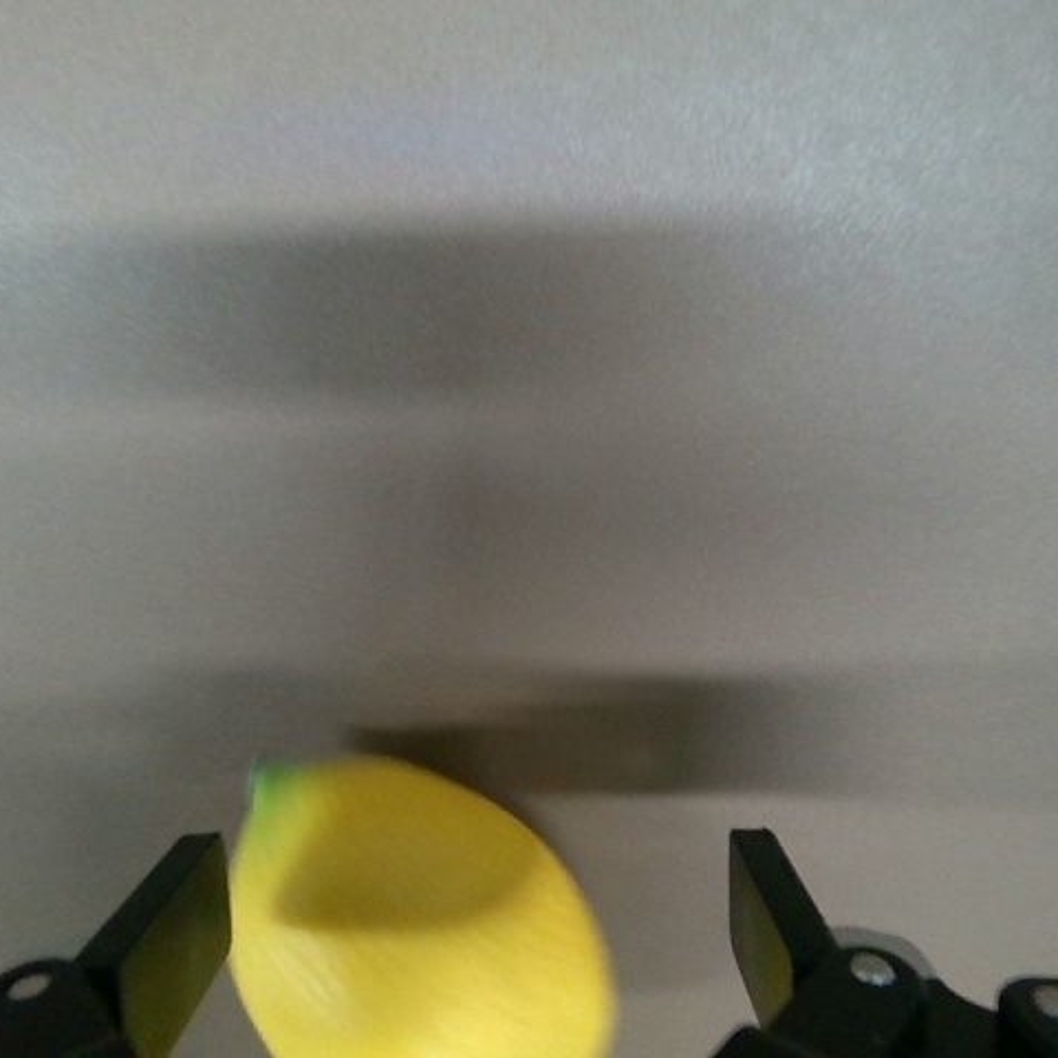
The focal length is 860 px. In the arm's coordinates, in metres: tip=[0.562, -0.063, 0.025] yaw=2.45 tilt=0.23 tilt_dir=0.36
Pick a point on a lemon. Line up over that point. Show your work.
Lemon: pixel (411, 926)
Spot straight below the gripper: (480, 843)
Offset right in the image ~ -0.007 m
Offset up in the image ~ 0.004 m
Image right, in the arm's axes = (cos(yaw), sin(yaw)) = (cos(2.45), sin(2.45)) = (-0.770, 0.638)
Image up, in the arm's axes = (-sin(yaw), cos(yaw)) = (-0.638, -0.770)
Move = offset right * image right + offset up * image up = -0.007 * (-0.770, 0.638) + 0.004 * (-0.638, -0.770) = (0.003, -0.008) m
New position = tip + move = (0.562, -0.063) + (0.003, -0.008) = (0.565, -0.071) m
Length of the move = sqrt(0.003**2 + (-0.008)**2) = 0.009 m
Lined up already (within 0.02 m)? 0.009 < 0.02, so yes
